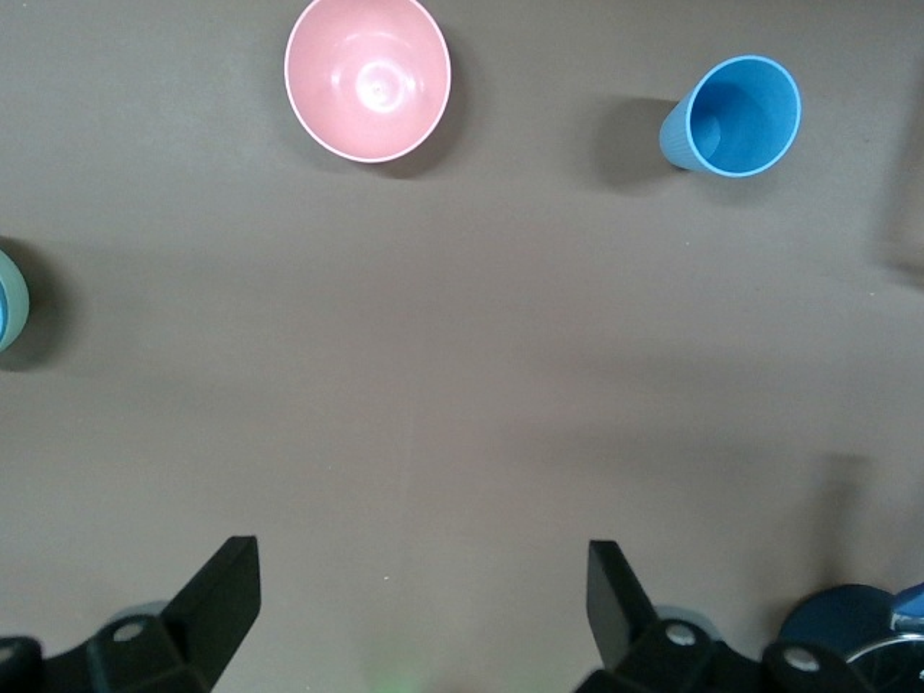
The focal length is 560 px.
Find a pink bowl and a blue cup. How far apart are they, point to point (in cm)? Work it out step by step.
Pink bowl: at (367, 61), depth ≈ 48.3 cm
Blue cup: at (732, 126), depth ≈ 47.9 cm
Offset across the image ≈ 32.2 cm
Depth offset = 48.3 − 47.9 = 0.4 cm
Total distance = √(offset across the image² + depth offset²) = √(32.2² + 0.4²) = 32.2 cm
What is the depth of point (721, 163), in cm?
48.0
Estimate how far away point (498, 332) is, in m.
0.55
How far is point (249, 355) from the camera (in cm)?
56.1
